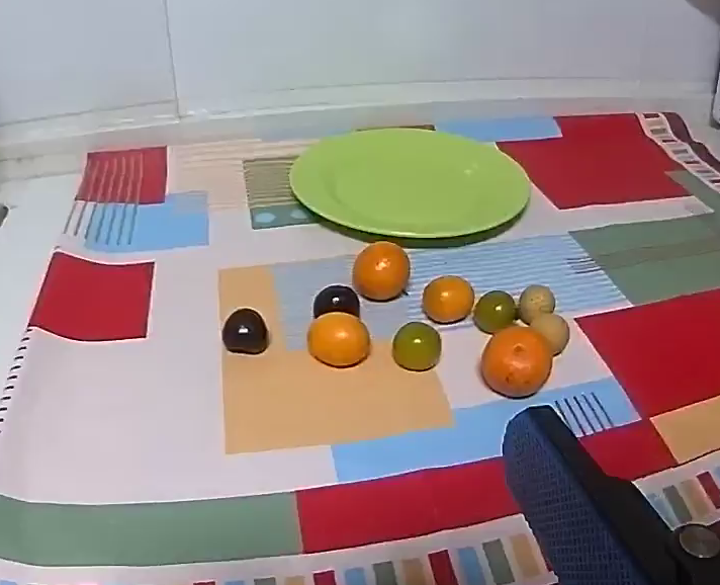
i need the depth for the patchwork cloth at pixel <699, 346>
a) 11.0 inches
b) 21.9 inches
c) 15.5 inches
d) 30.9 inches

c)

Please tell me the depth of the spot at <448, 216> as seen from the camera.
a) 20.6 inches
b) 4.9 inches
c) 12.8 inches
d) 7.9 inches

a)

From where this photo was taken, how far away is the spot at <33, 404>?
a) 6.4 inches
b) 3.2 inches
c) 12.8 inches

c)

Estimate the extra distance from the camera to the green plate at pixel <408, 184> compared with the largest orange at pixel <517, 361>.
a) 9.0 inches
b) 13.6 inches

a)

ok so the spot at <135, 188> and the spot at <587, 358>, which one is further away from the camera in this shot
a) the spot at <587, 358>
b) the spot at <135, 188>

b)

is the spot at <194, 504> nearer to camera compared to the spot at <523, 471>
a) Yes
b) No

b)

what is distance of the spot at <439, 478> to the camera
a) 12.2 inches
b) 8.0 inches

a)

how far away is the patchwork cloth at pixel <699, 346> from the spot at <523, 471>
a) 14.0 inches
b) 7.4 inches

a)

